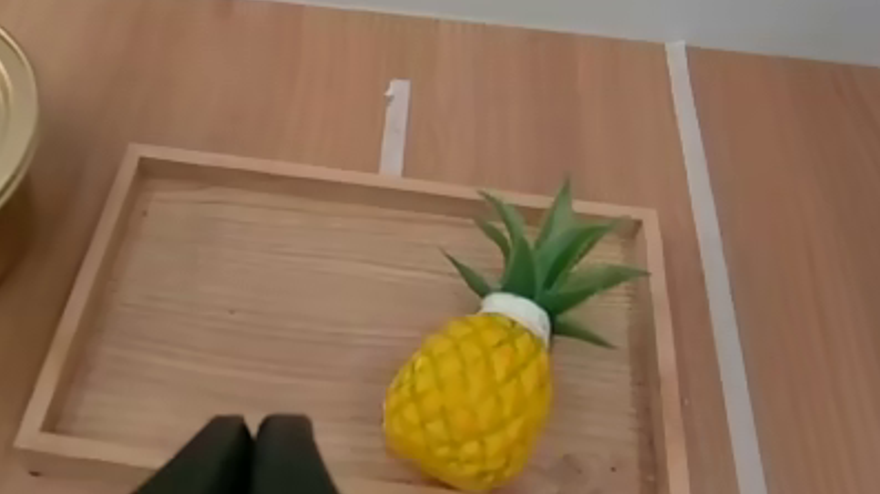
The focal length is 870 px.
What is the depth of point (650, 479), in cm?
35.1
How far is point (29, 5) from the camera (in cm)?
52.3
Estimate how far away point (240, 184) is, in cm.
43.0
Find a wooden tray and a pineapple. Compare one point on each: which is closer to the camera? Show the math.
Wooden tray: pixel (249, 286), depth: about 39.9 cm
Pineapple: pixel (471, 399), depth: about 30.8 cm
Compare the depths: 30.8 < 39.9
Answer: pineapple
